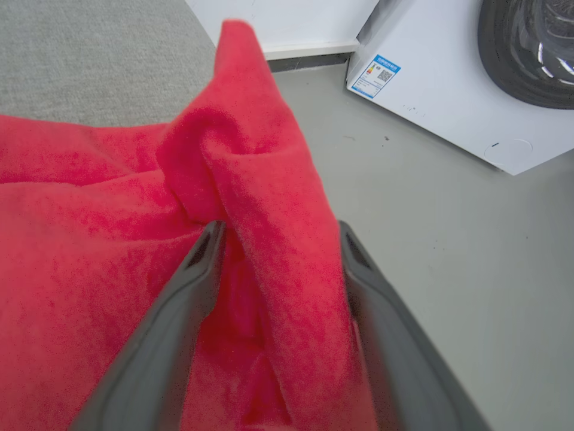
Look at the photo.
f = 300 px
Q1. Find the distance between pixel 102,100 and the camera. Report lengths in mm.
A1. Close to 156 millimeters.

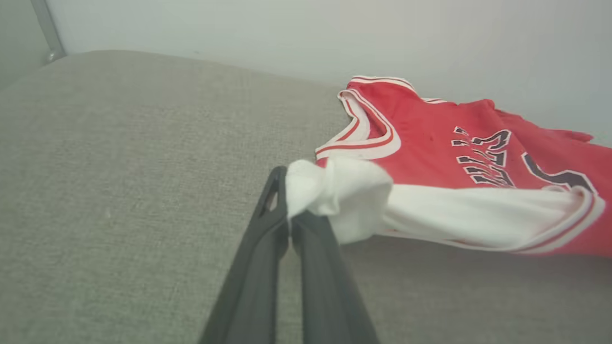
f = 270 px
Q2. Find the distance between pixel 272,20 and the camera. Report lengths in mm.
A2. Close to 466 millimeters.

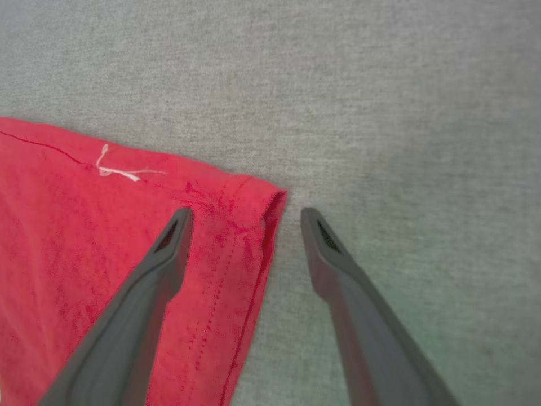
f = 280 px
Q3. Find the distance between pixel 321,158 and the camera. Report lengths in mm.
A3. Close to 113 millimeters.

